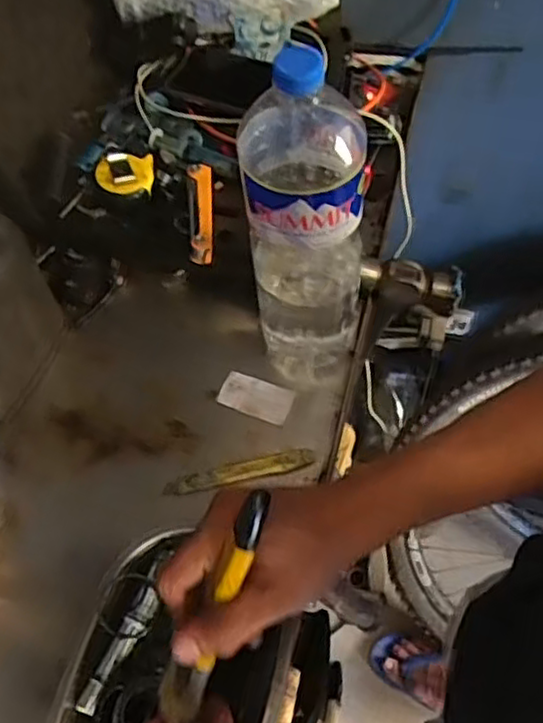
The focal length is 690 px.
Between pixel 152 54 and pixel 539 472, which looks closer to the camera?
pixel 539 472

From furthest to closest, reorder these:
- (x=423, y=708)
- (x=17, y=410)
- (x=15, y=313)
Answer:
(x=423, y=708)
(x=17, y=410)
(x=15, y=313)

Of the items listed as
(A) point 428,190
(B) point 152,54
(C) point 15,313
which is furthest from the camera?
(A) point 428,190

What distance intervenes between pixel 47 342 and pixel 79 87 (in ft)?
0.99

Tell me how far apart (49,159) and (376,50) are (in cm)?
42.7

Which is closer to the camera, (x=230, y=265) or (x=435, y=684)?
(x=230, y=265)

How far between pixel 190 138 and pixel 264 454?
340 mm

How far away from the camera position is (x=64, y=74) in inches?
29.18

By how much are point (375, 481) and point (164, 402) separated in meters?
0.28

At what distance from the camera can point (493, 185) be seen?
1024 mm

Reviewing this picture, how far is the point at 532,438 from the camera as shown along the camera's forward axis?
0.40 m

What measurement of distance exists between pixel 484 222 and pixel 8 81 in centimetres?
71.5

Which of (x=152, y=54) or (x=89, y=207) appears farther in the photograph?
(x=152, y=54)

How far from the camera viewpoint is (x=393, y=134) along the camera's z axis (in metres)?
0.72

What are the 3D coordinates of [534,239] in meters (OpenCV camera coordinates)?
(0.413, -0.192, 1.081)

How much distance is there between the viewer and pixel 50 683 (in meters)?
0.55

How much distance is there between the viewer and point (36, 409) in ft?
2.14

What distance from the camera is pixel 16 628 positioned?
0.57 m

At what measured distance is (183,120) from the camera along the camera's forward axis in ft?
2.42

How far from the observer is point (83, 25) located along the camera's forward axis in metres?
0.75

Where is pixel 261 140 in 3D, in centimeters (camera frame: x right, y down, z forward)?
(-0.7, -15.9, 49.0)

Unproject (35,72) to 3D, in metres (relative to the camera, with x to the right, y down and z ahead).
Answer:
(-0.246, -0.301, 0.710)

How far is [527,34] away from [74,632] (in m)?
0.80
